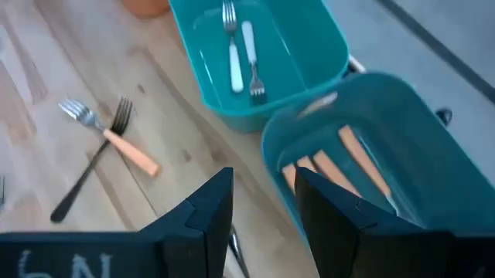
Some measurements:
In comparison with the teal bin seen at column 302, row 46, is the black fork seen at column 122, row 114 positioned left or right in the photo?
left
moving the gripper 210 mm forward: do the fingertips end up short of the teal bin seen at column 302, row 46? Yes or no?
yes
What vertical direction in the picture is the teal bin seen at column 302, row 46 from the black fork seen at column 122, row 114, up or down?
up
